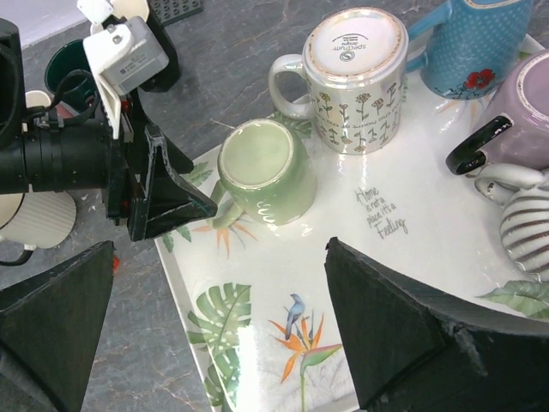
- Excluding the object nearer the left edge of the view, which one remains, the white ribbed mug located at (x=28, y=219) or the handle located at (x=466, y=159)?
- The handle.
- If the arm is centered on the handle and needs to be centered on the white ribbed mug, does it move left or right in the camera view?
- Left.
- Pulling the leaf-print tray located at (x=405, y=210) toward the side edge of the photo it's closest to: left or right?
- Right.
